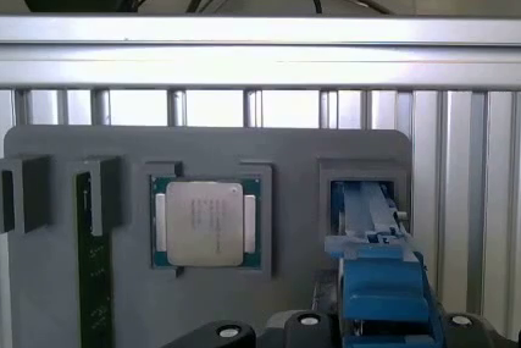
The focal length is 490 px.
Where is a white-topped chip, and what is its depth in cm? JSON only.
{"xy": [204, 210], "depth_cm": 23.5}
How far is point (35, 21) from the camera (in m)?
0.245
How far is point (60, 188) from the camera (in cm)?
23.6
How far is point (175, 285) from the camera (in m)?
0.243
